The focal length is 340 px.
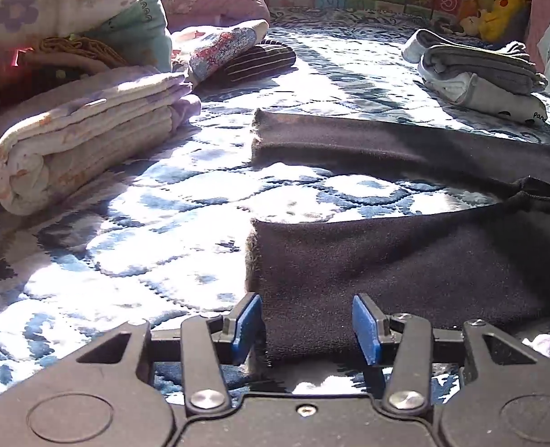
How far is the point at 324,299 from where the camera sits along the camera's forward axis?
175mm

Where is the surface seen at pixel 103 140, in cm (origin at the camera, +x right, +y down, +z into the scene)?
(-16.0, -7.6, 27.6)

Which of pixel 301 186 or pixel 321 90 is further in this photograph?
pixel 321 90

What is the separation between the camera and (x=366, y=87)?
1.608ft

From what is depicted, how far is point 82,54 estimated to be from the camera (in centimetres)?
34.1

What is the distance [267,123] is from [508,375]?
327 millimetres

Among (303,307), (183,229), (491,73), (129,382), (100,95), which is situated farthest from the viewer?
(491,73)

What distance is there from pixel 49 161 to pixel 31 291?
121 millimetres

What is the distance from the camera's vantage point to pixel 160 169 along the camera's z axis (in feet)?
0.92

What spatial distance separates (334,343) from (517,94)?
0.57 metres

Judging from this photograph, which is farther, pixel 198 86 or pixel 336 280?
pixel 198 86

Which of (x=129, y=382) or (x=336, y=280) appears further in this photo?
(x=336, y=280)

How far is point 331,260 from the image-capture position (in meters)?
0.20

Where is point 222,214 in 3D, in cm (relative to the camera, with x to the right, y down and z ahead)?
(-3.7, -0.7, 23.8)

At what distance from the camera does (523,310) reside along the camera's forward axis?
0.537 ft

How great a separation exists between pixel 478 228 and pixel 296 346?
0.17 m

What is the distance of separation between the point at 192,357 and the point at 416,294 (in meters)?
0.14

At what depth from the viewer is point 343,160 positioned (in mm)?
294

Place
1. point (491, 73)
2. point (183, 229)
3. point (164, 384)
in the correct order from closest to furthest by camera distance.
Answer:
point (164, 384)
point (183, 229)
point (491, 73)

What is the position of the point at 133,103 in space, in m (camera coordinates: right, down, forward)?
(-0.141, -0.116, 0.295)

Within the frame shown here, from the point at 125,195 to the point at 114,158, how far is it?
6.1 cm

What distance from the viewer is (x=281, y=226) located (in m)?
0.21

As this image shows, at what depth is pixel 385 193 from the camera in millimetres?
264
